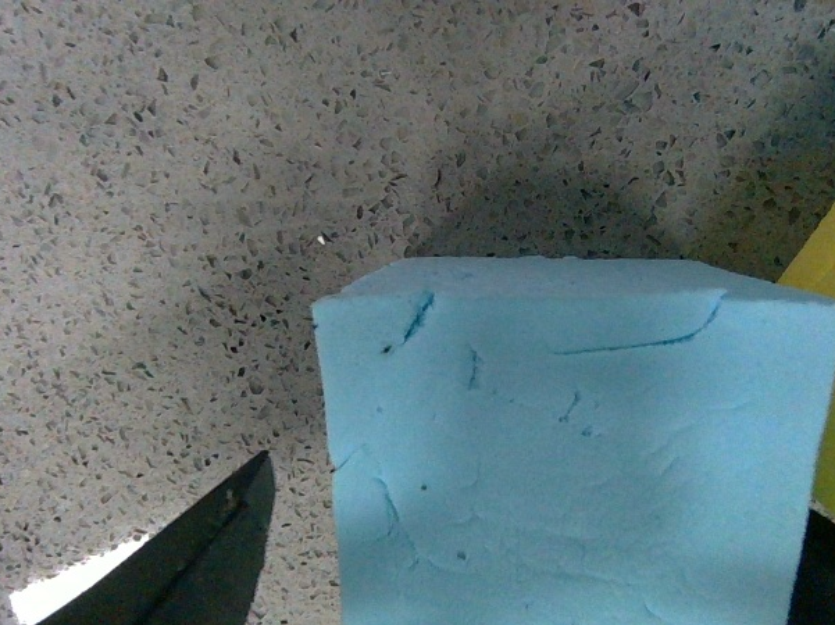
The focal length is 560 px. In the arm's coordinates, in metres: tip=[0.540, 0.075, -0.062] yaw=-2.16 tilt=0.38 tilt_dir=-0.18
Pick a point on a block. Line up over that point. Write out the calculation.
Block: at (578, 474)
Where the gripper would land: (476, 464)
Error right in the image ≈ 0.015 m
Error up in the image ≈ 0.012 m
Image right, in the arm's axes = (cos(yaw), sin(yaw)) = (cos(-2.16), sin(-2.16)) = (-0.556, -0.831)
Image up, in the arm's axes = (-sin(yaw), cos(yaw)) = (0.831, -0.556)
Move = error right · image right + error up · image up = 0.015 · (-0.556, -0.831) + 0.012 · (0.831, -0.556) = (0.002, -0.019) m
New position = tip + move = (0.540, 0.075) + (0.002, -0.019) = (0.542, 0.056) m
Distance to move = √(0.002² + (-0.019)²) = 0.019 m
Lined up to begin with (within 0.02 m)? 0.019 < 0.02, so yes
